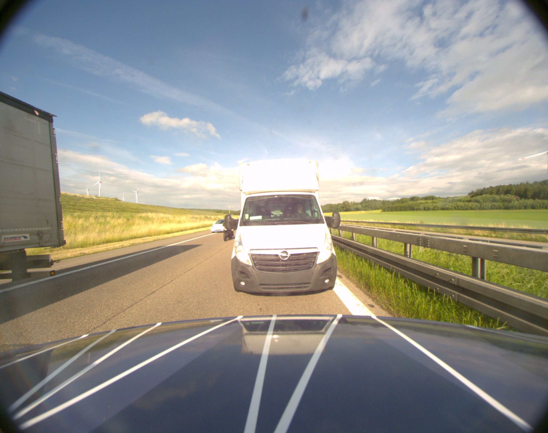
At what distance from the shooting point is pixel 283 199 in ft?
15.1

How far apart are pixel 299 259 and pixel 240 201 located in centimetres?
284

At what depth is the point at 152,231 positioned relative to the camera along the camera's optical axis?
2042 cm

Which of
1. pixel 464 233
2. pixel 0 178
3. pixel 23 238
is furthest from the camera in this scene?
pixel 464 233

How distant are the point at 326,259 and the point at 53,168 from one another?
6242 mm

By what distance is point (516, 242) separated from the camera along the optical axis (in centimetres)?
1208

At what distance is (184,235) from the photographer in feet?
62.6

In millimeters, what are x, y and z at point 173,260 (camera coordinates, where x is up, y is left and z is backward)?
(-1699, 4157, -7864)

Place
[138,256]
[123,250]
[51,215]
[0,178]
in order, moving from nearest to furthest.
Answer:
[0,178] → [51,215] → [138,256] → [123,250]

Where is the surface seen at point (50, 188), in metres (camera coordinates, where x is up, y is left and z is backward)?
(0.67, 4.97, -4.27)

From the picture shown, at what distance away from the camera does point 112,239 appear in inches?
580

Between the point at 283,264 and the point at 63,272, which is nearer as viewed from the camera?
the point at 283,264

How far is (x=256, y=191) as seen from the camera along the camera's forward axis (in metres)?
4.51

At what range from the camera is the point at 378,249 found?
601 cm

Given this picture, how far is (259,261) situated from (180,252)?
7631 mm

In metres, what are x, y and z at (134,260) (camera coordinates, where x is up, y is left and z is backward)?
(-1.77, 5.96, -8.15)

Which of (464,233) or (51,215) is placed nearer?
(51,215)

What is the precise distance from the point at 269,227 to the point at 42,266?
5.11m

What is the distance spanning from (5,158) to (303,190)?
574 centimetres

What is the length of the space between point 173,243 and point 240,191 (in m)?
10.5

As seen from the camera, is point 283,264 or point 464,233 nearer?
point 283,264

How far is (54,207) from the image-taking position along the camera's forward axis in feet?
14.1

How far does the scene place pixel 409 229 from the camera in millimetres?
22916
